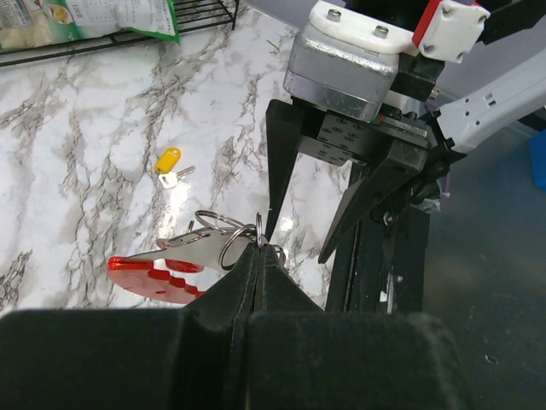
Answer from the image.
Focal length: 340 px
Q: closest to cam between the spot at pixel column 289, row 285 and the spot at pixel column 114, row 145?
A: spot at pixel column 289, row 285
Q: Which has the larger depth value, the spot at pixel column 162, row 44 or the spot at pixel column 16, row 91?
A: spot at pixel column 162, row 44
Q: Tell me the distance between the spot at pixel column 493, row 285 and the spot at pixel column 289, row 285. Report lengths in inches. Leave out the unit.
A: 24.7
